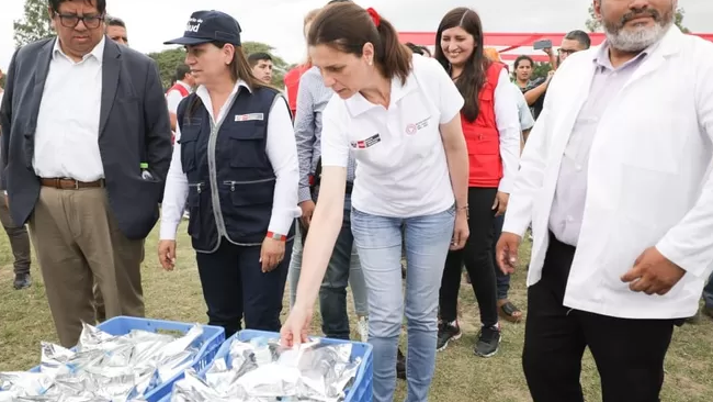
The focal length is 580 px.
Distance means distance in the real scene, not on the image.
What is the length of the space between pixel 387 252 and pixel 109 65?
1656mm

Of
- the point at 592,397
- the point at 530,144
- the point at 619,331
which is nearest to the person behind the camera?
the point at 619,331

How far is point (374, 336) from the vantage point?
2450 millimetres

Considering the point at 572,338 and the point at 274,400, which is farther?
the point at 572,338

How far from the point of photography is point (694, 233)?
148 cm

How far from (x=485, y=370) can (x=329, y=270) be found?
111 centimetres

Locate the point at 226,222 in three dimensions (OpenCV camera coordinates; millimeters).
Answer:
(-568, 95, 2636)

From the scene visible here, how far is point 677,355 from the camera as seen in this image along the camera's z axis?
3550 mm

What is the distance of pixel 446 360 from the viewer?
3.53 m

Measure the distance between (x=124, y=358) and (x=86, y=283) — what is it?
4.63 feet

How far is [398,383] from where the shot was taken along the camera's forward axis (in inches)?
130

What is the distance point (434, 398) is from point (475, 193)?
1185 millimetres

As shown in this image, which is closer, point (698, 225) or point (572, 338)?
point (698, 225)

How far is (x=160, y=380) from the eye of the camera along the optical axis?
1.78 metres

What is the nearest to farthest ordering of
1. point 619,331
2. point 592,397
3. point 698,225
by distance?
1. point 698,225
2. point 619,331
3. point 592,397

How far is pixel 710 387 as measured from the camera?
3138mm

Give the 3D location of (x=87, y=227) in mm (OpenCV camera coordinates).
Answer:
(-1304, 132, 2966)

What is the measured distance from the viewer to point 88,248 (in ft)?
9.90

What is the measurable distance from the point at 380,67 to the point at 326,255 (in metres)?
0.74

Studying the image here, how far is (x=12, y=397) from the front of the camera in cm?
164

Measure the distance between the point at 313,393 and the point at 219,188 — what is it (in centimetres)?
127

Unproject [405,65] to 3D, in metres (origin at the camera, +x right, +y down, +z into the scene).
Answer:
(0.19, -0.53, 2.29)

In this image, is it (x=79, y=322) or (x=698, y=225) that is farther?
(x=79, y=322)
